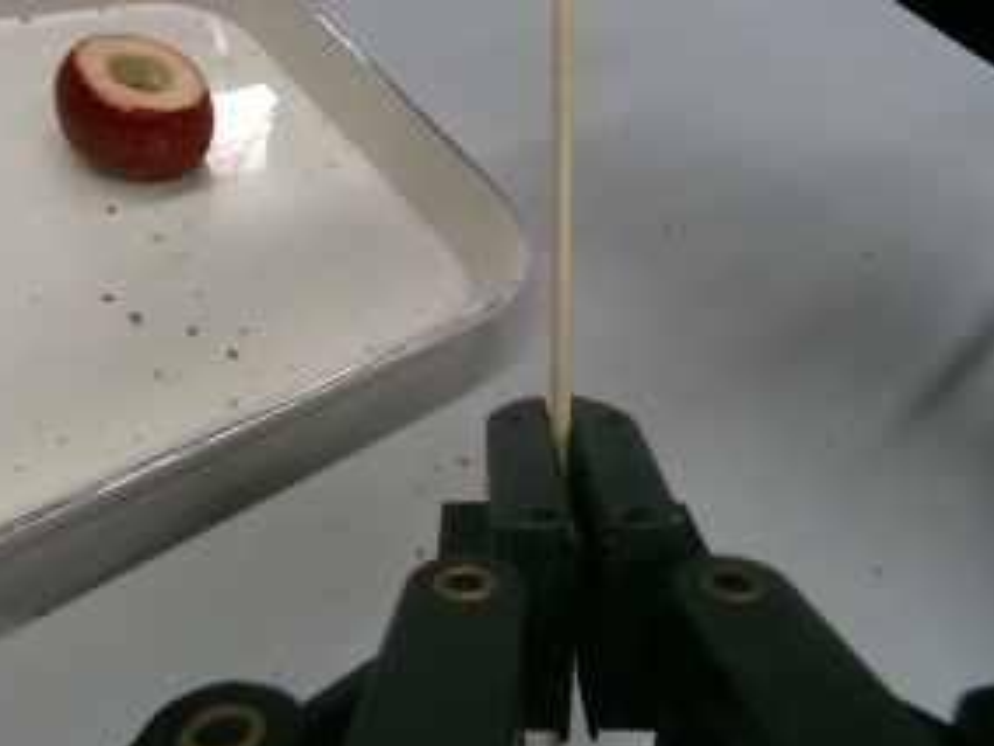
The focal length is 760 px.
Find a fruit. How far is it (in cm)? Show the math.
Position in the image: (134, 103)
Edge pixels: (57, 108), (211, 108)
Size in pixels = 211 - 57 = 154 px
Real size ≈ 3.0 cm
Distance from the camera = focal length × real size / size in pixels = 760 × 3.0 / 154 = 14.8 cm
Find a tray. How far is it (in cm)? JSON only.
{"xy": [26, 323], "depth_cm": 13.9}
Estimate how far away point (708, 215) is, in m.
0.225
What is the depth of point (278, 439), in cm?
14.3
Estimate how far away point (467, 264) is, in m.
0.178
